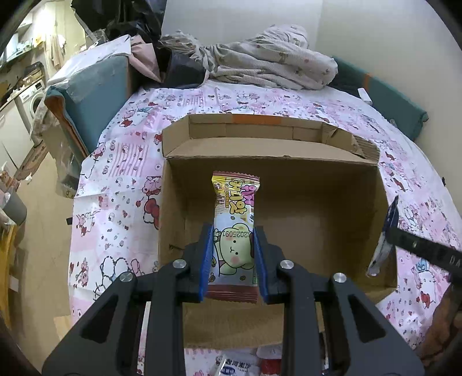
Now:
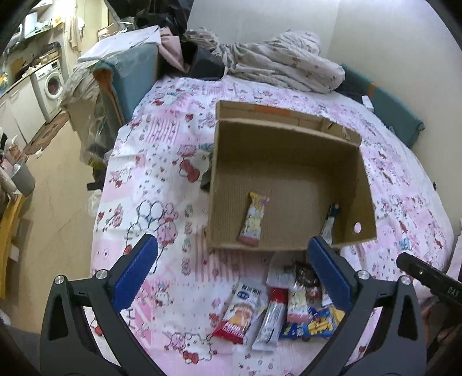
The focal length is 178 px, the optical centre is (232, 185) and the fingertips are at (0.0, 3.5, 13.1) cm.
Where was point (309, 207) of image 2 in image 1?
[309, 252]
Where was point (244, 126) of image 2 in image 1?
[206, 160]
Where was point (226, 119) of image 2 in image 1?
[180, 155]
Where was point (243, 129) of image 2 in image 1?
[205, 164]
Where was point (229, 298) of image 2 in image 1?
[213, 371]
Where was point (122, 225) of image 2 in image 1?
[88, 285]
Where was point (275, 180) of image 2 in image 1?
[261, 220]
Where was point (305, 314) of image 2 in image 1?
out of view
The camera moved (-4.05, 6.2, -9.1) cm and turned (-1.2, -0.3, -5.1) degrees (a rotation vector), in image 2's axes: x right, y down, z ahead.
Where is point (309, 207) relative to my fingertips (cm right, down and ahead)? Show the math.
Same point in image 1: (309, 252)
Lens distortion: too large to triangulate
Depth ≈ 33.1 cm
Right of the camera ≈ 15.6 cm
Down from the camera ≈ 4.4 cm
Offset = (right, down, depth) − fingertips = (15.6, 4.4, 33.1) − (0.0, 3.5, 13.1) = (15.6, 0.9, 20.0) cm
Between the fingers? no
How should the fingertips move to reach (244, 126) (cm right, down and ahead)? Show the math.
Same point in image 1: (206, 160)
Lens distortion: small
Corrected for the turn = (206, 160) rotated by (1.2, 0.3, 5.1) degrees = (209, 154)
Disparity in x = 209 − 244 = -35 px
Pixels from centre = 209 − 232 = -23 px
Depth = (focal length × move right − pixels from centre × move ahead) ÷ disparity = (178 × (-4.05) − (-23) × (-9.1)) ÷ (-35) = (-720.9 − 209.3) ÷ (-35) = -930.2 ÷ (-35) = 26.6 cm
Right of the camera ≈ 1.9 cm
Down from the camera ≈ -9.1 cm
Offset = (right, down, depth) − fingertips = (1.9, -9.1, 26.6) − (0.0, 3.5, 13.1) = (1.9, -12.6, 13.5) cm
Between the fingers? no
